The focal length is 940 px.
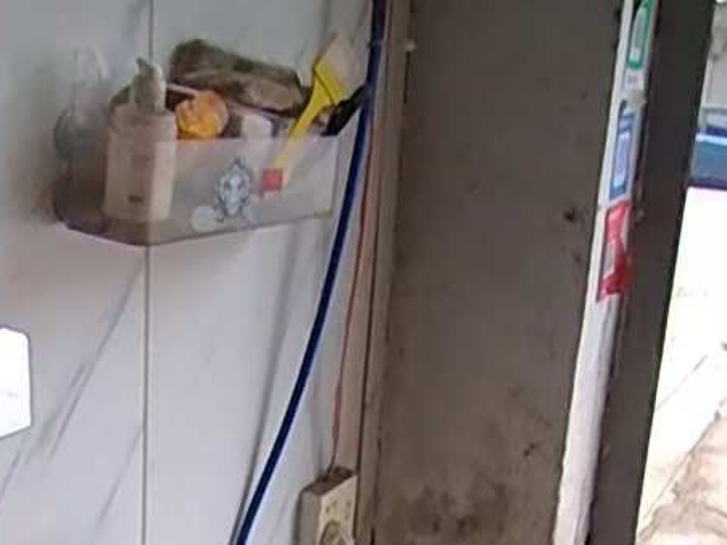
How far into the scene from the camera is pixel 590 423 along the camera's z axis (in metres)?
1.272

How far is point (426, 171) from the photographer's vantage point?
1125mm

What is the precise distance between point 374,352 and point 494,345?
149 mm

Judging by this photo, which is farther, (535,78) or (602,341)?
(602,341)

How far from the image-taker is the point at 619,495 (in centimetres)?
143.9

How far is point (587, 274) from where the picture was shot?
1117mm

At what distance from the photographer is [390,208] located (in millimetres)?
1125

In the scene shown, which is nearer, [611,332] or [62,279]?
[62,279]

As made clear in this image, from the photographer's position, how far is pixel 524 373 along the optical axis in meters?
1.155

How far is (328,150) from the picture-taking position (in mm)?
843

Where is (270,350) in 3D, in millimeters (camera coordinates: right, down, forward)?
(-98, 82, 990)

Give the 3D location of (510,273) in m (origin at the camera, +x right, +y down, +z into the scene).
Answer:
(0.174, 0.001, 1.120)

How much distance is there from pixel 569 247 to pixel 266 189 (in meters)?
0.449

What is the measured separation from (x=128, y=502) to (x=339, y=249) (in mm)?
333

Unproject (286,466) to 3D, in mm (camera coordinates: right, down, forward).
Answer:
(-86, 217, 1053)

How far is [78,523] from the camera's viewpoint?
2.505 feet

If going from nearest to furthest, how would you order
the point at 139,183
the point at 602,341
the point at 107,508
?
the point at 139,183 < the point at 107,508 < the point at 602,341

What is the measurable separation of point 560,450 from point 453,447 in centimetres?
13.6

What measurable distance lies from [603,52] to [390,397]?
50.6 centimetres

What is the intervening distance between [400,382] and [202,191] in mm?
590

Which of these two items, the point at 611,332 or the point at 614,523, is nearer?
the point at 611,332

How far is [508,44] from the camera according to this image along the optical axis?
105.2cm

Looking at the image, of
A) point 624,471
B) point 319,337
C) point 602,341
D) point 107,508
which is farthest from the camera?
point 624,471
